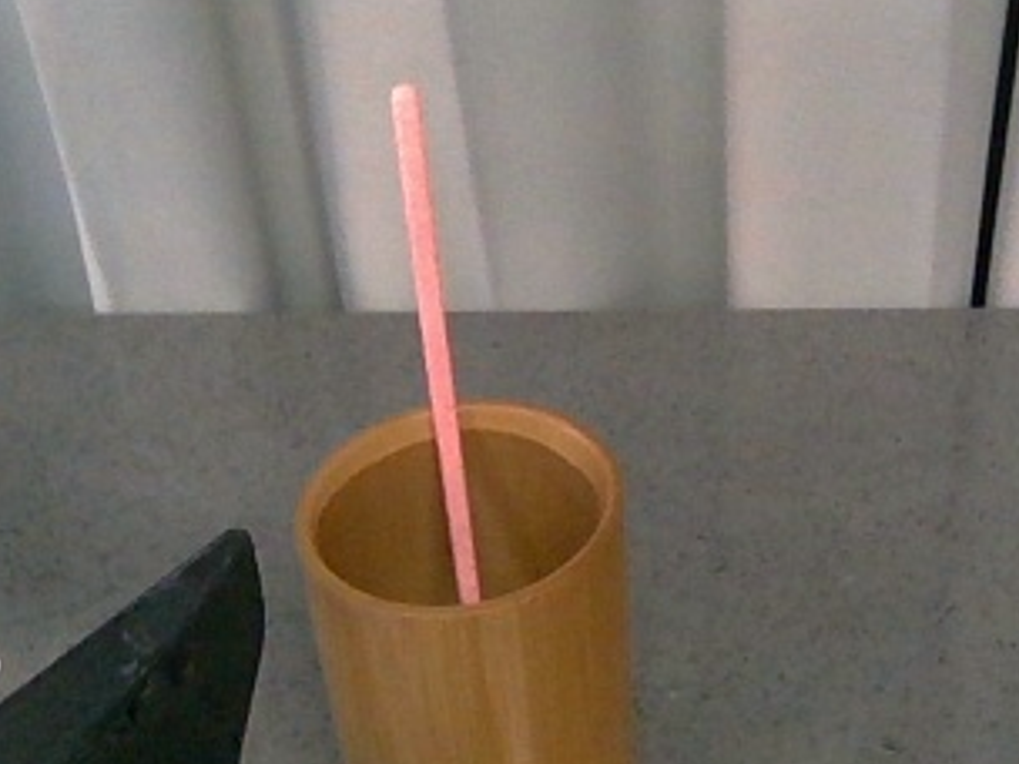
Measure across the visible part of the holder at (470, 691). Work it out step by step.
Physical span ≈ 7.5 cm
Opposite edges: (327, 682), (628, 666)
Apparent span = √((628 - 327)² + (682 - 666)²) = 301 px
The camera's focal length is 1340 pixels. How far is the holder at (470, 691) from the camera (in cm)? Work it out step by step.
Distance = focal length · physical span / apparent span = 1340 · 7.5 / 301 = 33.4 cm
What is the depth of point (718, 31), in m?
0.612
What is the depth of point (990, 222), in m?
0.667
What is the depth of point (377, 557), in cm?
36.1
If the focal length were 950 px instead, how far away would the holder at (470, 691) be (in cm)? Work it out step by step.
Distance = focal length · physical span / apparent span = 950 · 7.5 / 301 = 23.7 cm
